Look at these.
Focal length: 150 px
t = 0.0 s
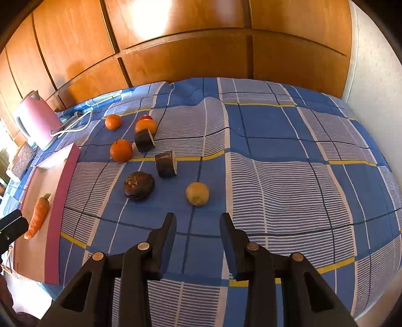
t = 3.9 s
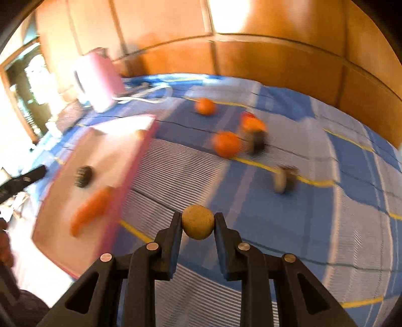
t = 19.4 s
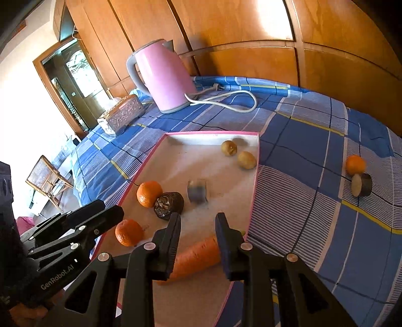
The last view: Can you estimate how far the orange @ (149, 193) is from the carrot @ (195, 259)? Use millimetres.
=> ~112 millimetres
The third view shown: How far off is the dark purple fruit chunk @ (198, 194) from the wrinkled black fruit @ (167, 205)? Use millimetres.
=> About 42 millimetres, straight-line.
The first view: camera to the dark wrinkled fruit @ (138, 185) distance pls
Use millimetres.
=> Somewhere near 177 millimetres.
